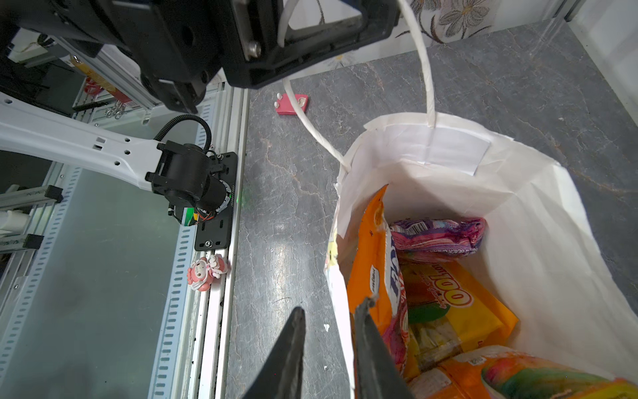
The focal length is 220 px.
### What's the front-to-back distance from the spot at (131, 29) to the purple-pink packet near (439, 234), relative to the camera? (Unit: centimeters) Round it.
around 17 cm

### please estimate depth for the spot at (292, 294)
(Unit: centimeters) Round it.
around 38 cm

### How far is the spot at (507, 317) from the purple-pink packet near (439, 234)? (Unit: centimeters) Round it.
around 10 cm

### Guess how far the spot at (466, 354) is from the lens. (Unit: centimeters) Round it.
around 22 cm

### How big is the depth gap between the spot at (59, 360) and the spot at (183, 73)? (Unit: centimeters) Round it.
around 33 cm

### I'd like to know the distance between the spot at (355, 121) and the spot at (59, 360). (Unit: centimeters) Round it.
around 72 cm

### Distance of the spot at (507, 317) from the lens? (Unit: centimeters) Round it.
around 24 cm

